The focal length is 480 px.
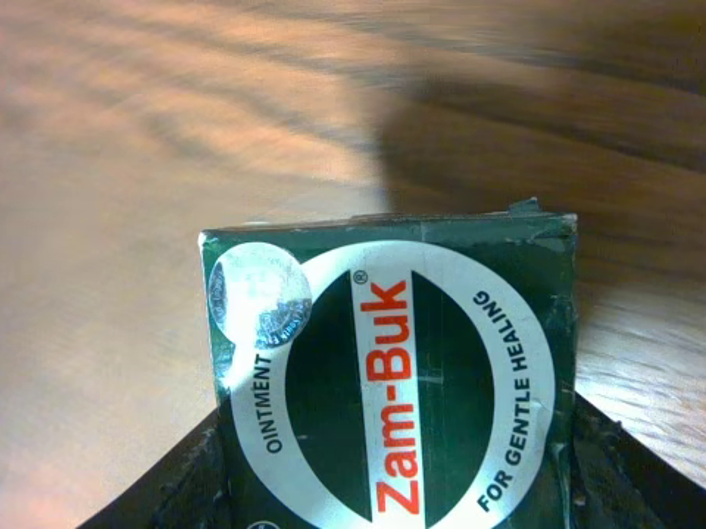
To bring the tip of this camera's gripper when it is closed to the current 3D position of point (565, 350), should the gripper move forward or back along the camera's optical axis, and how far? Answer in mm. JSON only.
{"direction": "back", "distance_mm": 19}

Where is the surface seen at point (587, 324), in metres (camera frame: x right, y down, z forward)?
(0.058, 0.015, 0.115)

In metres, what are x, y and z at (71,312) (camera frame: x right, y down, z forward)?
(-0.119, 0.020, 0.207)

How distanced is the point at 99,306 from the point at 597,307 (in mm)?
183

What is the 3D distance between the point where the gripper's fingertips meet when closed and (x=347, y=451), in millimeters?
17

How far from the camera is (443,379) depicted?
3.03 inches

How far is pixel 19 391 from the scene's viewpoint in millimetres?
241

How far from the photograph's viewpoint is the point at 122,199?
0.582 feet

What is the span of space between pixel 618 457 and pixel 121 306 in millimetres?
181

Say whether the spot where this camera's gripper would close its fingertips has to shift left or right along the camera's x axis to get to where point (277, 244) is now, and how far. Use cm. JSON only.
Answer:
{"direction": "left", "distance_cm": 1.7}

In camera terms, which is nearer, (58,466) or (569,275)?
(569,275)

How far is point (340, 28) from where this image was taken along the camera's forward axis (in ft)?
0.413

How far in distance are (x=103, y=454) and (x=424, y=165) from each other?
7.82 inches

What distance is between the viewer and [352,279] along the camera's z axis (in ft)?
0.250

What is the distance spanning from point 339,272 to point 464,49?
7.1 cm

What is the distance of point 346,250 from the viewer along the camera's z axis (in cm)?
7.6

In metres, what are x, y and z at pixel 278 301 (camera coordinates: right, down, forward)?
(-0.012, 0.006, 0.077)

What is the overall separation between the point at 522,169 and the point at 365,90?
0.152ft

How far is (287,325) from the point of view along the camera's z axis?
78 mm

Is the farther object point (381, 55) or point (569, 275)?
point (381, 55)

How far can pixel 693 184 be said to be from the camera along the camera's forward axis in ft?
0.322

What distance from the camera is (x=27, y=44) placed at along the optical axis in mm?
181

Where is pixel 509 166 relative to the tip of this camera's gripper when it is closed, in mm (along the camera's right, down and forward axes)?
(33, -58, 20)

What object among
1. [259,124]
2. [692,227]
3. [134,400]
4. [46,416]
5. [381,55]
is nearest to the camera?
[692,227]

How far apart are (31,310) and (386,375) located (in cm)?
20.6

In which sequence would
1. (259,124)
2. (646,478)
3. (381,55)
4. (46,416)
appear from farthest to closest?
1. (46,416)
2. (259,124)
3. (381,55)
4. (646,478)
